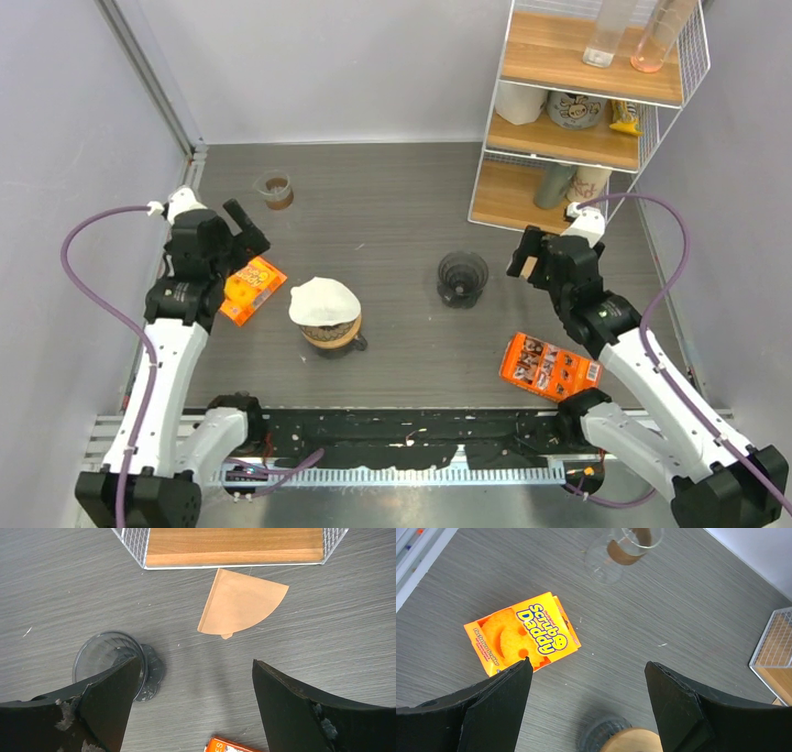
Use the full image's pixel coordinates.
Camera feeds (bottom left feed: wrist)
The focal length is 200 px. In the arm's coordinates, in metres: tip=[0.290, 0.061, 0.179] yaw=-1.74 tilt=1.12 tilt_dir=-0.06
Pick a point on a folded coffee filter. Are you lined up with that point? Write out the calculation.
Folded coffee filter: at (240, 602)
Spot straight below the gripper: (220, 675)
Offset right in the picture ≈ 0.035 m
Offset up in the picture ≈ 0.116 m
Picture right, in the arm's axes = (cos(yaw), sin(yaw)) = (cos(-1.74), sin(-1.74)) = (-0.168, -0.986)
Picture up, in the arm's axes = (-sin(yaw), cos(yaw)) = (0.986, -0.168)
Move = offset right × picture right + offset up × picture up = 0.035 × (-0.168, -0.986) + 0.116 × (0.986, -0.168) = (0.108, -0.054) m
New position = tip + move = (0.290, 0.061) + (0.108, -0.054) = (0.398, 0.007) m
Length of the move = √(0.108² + (-0.054)²) = 0.121 m
Lined up (within 0.02 m)? 0.121 ≥ 0.02, so no
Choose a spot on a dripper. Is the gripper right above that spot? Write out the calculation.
Dripper: at (110, 656)
Spot straight below the gripper: (220, 675)
Offset right in the picture ≈ -0.157 m
Offset up in the picture ≈ 0.026 m
Picture right, in the arm's axes = (cos(yaw), sin(yaw)) = (cos(-1.74), sin(-1.74)) = (-0.168, -0.986)
Picture up, in the arm's axes = (-sin(yaw), cos(yaw)) = (0.986, -0.168)
Move = offset right × picture right + offset up × picture up = -0.157 × (-0.168, -0.986) + 0.026 × (0.986, -0.168) = (0.052, 0.150) m
New position = tip + move = (0.290, 0.061) + (0.052, 0.150) = (0.342, 0.211) m
Length of the move = √(0.052² + 0.150²) = 0.159 m
Lined up (within 0.02 m)? 0.159 ≥ 0.02, so no
